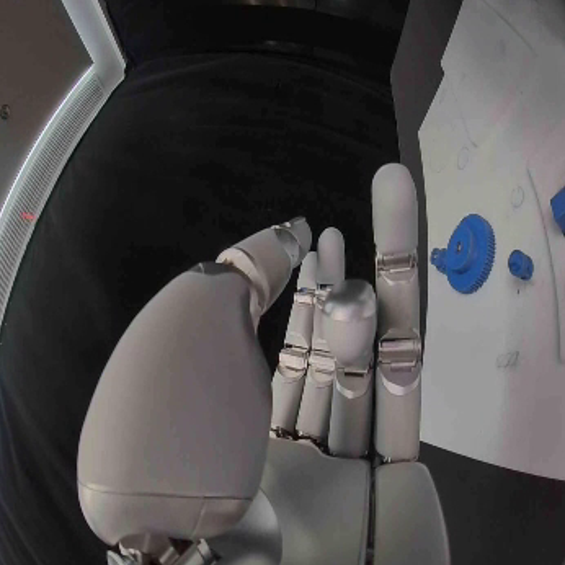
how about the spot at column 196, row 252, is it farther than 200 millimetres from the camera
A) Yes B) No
A
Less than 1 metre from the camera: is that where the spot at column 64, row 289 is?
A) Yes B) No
A
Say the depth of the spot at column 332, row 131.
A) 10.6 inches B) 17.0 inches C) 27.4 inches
C
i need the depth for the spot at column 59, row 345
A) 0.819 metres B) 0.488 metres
B
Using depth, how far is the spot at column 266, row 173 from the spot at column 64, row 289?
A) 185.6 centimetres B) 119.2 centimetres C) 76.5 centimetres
C
